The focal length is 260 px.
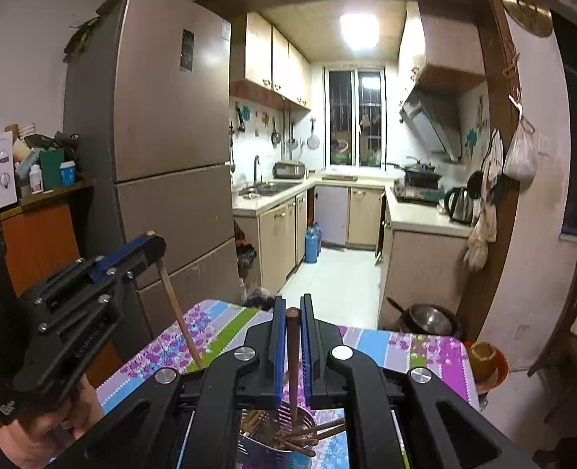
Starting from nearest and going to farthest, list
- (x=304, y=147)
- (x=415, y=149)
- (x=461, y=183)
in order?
(x=461, y=183) < (x=415, y=149) < (x=304, y=147)

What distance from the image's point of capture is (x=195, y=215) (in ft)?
3.07

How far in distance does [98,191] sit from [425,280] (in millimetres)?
1624

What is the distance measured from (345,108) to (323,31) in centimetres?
121.8

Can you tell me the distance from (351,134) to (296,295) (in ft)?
7.10

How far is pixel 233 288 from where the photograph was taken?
123.0 centimetres

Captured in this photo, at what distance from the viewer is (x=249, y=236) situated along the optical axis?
5.385 feet

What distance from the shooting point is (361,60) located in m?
2.57

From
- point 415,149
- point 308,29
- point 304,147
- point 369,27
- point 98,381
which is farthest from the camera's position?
point 304,147

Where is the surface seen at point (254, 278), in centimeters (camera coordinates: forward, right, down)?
(171.4, -22.5, 29.6)

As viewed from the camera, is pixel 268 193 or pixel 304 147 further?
pixel 304 147

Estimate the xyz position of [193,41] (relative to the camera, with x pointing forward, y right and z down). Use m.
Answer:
(0.719, -0.356, -0.718)

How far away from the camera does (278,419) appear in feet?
0.93

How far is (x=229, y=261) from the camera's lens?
1.18m

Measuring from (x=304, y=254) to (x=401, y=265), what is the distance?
1423 mm

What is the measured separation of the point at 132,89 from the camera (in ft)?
1.89

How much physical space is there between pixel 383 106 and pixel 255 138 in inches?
65.86

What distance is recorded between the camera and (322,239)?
3.04m

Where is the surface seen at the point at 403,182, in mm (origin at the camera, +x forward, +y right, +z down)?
(1980, 953, -430)

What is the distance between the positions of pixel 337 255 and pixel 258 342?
278.9cm

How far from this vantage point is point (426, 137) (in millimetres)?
2015

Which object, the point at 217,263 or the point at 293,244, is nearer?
the point at 217,263

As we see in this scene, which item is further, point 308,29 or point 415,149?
point 415,149
